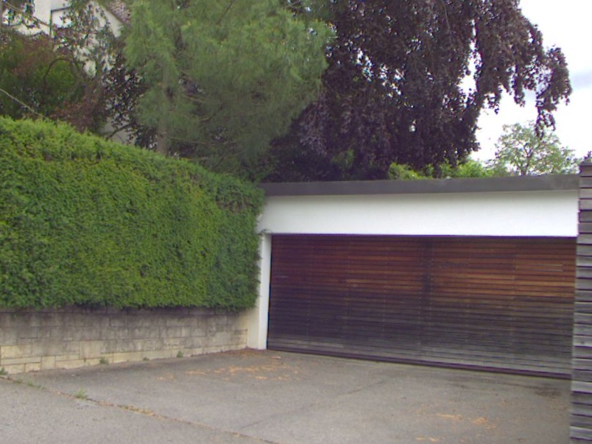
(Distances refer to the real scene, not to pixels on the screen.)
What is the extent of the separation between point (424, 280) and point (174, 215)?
4130 mm

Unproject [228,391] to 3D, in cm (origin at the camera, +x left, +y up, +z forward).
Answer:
(76, -182, 799)

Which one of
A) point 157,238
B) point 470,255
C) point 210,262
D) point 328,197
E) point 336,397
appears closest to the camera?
point 336,397

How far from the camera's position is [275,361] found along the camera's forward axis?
1085 centimetres

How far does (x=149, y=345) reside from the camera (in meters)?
9.68

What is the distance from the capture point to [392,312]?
11.5 m

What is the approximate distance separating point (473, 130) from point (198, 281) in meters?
6.87

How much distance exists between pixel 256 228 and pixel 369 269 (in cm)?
197

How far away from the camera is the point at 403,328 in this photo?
11.4 m

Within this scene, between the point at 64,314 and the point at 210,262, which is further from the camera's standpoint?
the point at 210,262

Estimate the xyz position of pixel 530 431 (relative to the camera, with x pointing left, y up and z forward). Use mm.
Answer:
(-2221, -1923, 6973)

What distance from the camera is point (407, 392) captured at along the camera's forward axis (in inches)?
345

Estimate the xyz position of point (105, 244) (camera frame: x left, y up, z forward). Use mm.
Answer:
(2204, -244, 8257)

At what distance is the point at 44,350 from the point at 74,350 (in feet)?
1.59

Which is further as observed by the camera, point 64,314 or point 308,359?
point 308,359

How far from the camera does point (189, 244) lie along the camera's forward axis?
32.5ft

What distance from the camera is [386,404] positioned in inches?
313

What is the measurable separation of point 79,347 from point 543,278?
6490mm

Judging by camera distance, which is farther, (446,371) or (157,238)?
(446,371)

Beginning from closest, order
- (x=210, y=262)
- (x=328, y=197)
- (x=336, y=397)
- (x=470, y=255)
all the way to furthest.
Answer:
(x=336, y=397) < (x=210, y=262) < (x=470, y=255) < (x=328, y=197)

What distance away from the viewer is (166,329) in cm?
1007

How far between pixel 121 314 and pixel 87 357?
80 cm

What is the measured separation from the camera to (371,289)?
38.6 feet
